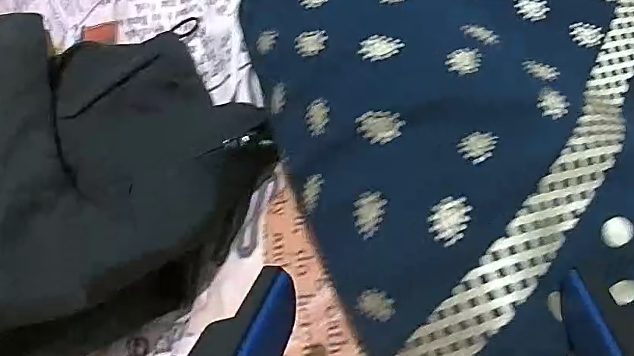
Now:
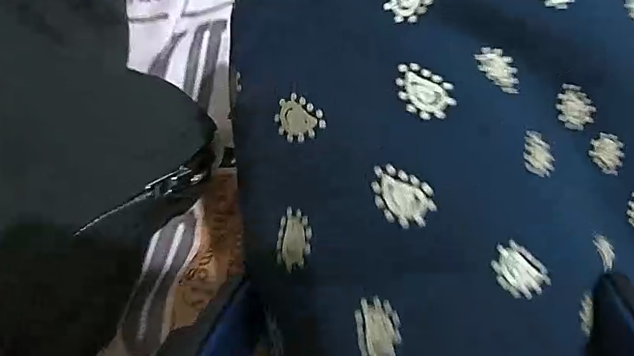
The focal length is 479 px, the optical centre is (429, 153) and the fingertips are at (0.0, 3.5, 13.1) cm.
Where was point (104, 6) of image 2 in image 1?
[186, 85]
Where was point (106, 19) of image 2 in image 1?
[190, 89]
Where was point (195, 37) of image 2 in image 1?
[248, 75]
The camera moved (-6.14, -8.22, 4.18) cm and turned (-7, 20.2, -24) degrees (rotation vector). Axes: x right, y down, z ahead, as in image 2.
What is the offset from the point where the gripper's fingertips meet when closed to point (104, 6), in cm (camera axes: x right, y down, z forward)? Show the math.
Match in image 1: (186, 85)
Lens distortion: noticeable, but triangulation still works here
With the camera's turn undone = (186, 85) rotated by (7, -20.2, 24) degrees = (-11, -174)
Shift in y = -174 − 6 = -180 px
Pixels from centre = -174 − 153 = -327 px
Depth = (focal length × move down − pixels from centre × move ahead) / shift = (479 × (-8.22) − (-327) × 4.18) / (-180) = (-3937.38 − (-1366.86)) / (-180) = -2570.52 / (-180) = 14.3 cm
Right of the camera ≈ -12.2 cm
Down from the camera ≈ -5.5 cm
From the fingertips = (right, down, depth) − fingertips = (-12.2, -5.5, 14.3) − (0.0, 3.5, 13.1) = (-12.2, -9.0, 1.2) cm
Is that point where the fingertips would close? no
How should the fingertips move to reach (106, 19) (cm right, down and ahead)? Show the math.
Match in image 1: (190, 89)
Lens distortion: noticeable, but triangulation still works here
With the camera's turn undone = (190, 89) rotated by (7, -20.2, 24) degrees = (-7, -166)
Shift in y = -166 − 19 = -185 px
Pixels from centre = -166 − 153 = -319 px
Depth = (focal length × move down − pixels from centre × move ahead) / shift = (479 × (-8.22) − (-319) × 4.18) / (-185) = (-3937.38 − (-1333.42)) / (-185) = -2603.96 / (-185) = 14.1 cm
Right of the camera ≈ -11.8 cm
Down from the camera ≈ -4.9 cm
From the fingertips = (right, down, depth) − fingertips = (-11.8, -4.9, 14.1) − (0.0, 3.5, 13.1) = (-11.8, -8.4, 1.0) cm
Is that point where the fingertips would close? no
